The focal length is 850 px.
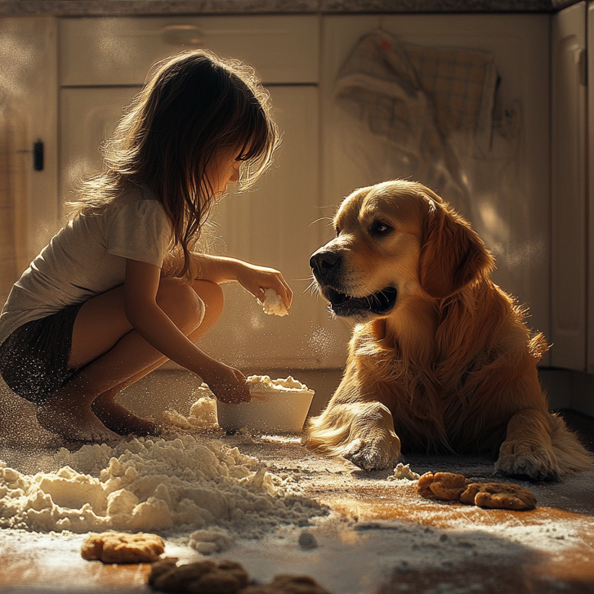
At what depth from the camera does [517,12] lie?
8.38ft

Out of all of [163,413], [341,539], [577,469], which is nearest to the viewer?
[341,539]

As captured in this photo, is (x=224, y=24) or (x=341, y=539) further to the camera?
(x=224, y=24)

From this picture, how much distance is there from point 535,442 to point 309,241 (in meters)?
1.11

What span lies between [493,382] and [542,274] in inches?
33.5

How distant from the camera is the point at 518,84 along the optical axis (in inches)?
101

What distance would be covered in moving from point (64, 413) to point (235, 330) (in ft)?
2.57

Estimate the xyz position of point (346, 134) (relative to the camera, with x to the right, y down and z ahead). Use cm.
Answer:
(15, -49, 256)

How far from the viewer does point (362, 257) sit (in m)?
1.82

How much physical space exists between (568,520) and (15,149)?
6.30 ft

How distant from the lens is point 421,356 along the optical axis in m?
1.88

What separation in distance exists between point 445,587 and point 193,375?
1.69 meters

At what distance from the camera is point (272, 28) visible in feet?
8.37

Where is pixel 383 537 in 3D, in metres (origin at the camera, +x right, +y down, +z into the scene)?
(0.12, 0.34, 1.20)

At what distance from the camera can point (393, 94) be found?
98.8 inches

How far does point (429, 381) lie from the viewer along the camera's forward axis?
1.86 meters

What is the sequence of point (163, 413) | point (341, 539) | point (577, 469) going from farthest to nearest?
1. point (163, 413)
2. point (577, 469)
3. point (341, 539)

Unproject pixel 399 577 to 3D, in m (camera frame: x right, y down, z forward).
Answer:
(0.12, 0.34, 1.04)

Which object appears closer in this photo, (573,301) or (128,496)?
(128,496)

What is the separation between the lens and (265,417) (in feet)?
6.04

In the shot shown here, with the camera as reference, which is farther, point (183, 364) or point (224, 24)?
point (224, 24)

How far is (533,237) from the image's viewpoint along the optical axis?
258 cm

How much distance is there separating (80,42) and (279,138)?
26.8 inches
